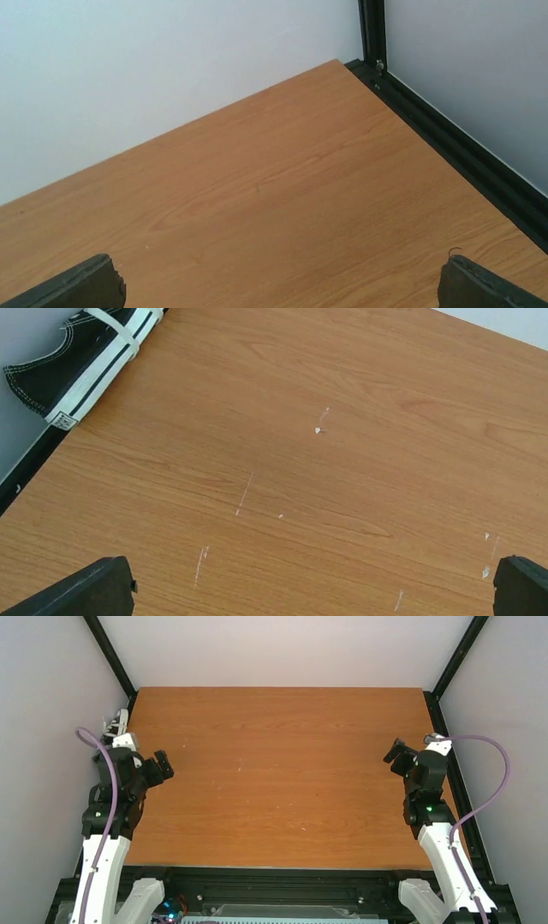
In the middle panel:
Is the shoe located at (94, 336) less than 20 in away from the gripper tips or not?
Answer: yes
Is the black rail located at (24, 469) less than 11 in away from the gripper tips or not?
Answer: no
